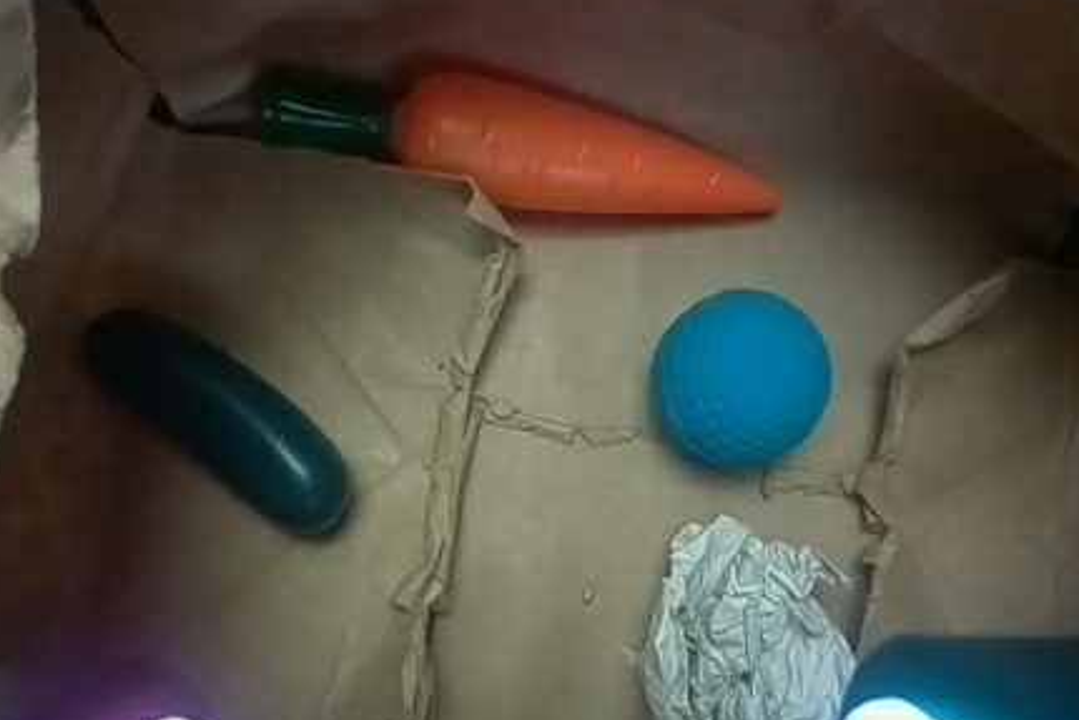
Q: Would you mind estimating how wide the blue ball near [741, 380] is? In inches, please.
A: That'd be about 1.5 in.
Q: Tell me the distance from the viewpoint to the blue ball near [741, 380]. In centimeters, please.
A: Close to 17.4 cm.
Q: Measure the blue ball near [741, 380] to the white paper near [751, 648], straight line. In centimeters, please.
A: ~5.5 cm
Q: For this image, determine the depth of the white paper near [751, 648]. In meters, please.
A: 0.168 m from the camera.
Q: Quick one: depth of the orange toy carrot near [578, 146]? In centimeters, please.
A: The orange toy carrot near [578, 146] sits about 19.3 cm away.
